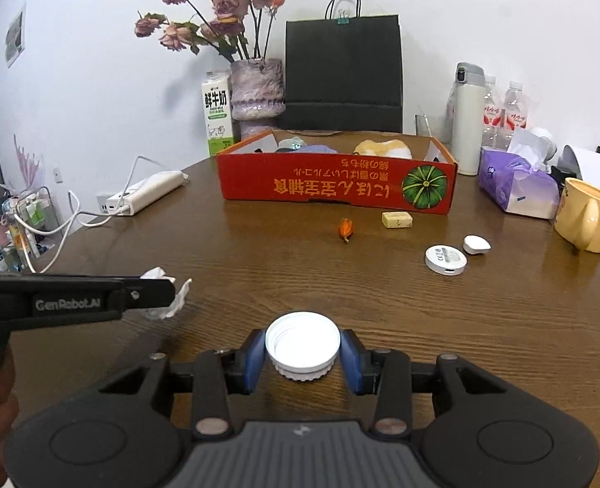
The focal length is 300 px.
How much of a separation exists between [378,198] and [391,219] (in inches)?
2.20

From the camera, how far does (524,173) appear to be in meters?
0.334

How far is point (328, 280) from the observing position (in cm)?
25.4

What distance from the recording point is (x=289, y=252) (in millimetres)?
298

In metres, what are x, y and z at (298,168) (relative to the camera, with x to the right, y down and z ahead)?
(-0.003, -0.097, 0.385)

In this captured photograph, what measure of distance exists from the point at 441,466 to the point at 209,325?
198mm

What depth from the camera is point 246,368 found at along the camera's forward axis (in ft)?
0.309

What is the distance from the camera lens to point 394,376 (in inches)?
2.99

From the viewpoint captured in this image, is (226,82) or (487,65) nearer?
(487,65)

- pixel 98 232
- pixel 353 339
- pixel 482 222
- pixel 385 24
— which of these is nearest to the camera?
pixel 353 339

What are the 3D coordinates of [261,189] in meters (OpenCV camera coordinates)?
(-0.053, -0.076, 0.415)

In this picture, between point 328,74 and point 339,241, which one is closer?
point 339,241

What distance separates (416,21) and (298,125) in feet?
1.258

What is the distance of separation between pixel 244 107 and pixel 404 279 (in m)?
0.562

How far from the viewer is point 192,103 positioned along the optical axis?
80.6 centimetres

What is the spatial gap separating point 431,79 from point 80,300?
737 millimetres

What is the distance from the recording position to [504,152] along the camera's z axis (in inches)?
16.22

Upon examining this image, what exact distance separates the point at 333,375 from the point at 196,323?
10.9 centimetres

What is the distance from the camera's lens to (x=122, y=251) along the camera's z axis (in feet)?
1.068

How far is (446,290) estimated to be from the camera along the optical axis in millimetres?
231

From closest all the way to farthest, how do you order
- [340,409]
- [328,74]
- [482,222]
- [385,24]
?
1. [340,409]
2. [482,222]
3. [385,24]
4. [328,74]

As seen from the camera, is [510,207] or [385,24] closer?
[510,207]

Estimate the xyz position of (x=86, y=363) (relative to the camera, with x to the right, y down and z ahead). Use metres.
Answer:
(-0.162, 0.087, 0.175)
